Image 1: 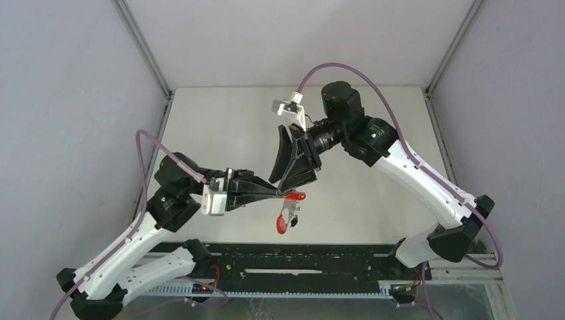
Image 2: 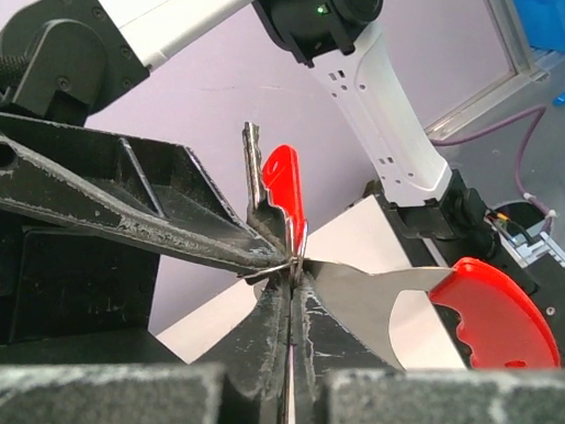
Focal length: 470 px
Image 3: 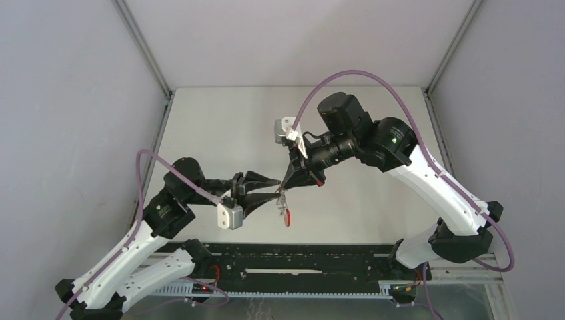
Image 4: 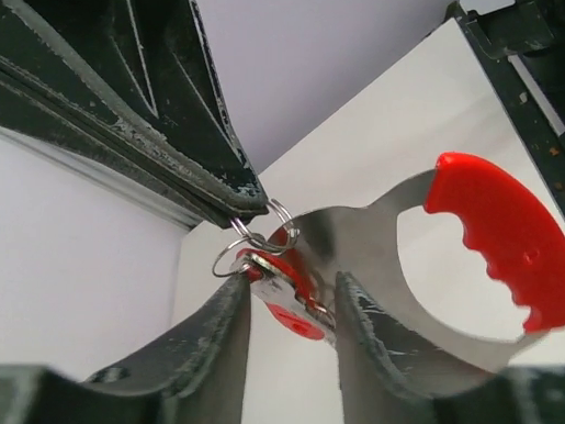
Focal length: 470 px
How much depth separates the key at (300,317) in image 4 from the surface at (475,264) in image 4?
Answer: Something like 329 millimetres.
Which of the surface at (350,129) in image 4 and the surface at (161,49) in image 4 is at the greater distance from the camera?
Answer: Looks like the surface at (350,129) in image 4.
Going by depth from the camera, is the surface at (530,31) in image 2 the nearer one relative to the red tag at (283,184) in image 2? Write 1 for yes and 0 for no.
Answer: 0
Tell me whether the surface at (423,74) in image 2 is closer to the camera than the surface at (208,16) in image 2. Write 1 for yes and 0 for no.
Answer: 0
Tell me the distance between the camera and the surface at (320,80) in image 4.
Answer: The depth is 855 millimetres.
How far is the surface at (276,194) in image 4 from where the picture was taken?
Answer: I'd estimate 850 millimetres.
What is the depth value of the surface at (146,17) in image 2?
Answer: I'd estimate 271 millimetres.
